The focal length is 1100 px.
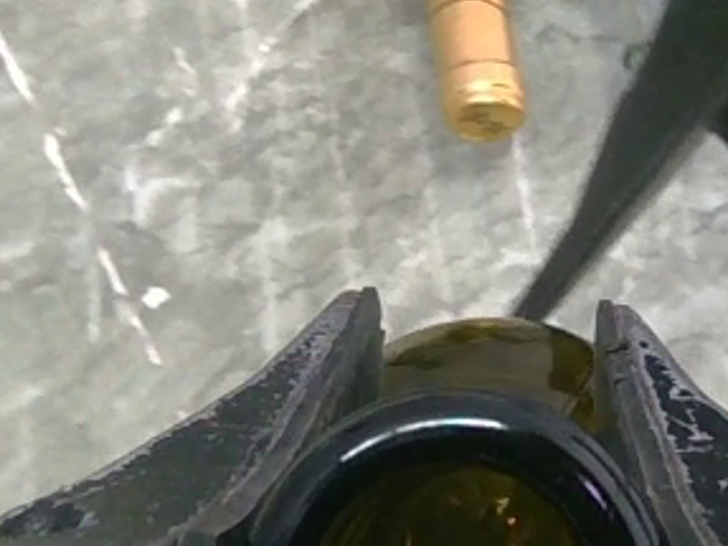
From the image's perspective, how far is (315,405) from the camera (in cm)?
10.6

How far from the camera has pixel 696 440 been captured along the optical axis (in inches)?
3.61

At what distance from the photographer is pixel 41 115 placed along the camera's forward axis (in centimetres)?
37.0

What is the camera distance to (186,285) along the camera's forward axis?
1.193 ft

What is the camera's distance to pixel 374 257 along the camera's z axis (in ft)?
1.276

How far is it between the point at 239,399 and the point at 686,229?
0.364 m

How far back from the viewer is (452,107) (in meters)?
0.358

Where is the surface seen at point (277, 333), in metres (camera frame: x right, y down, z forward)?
(-0.026, 0.019, 0.367)

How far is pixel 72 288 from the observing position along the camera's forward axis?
35.2 cm

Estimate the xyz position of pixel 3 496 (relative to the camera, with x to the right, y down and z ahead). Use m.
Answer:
(-0.097, 0.060, 0.324)

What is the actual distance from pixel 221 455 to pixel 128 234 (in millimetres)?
279

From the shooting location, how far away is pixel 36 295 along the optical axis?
347 millimetres

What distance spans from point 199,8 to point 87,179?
80mm

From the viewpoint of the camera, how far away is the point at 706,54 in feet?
0.652

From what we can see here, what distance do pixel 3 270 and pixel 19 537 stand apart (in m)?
0.285

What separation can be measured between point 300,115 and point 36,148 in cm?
9.0

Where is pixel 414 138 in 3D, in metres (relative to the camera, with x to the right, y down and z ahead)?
(0.020, -0.051, 0.415)
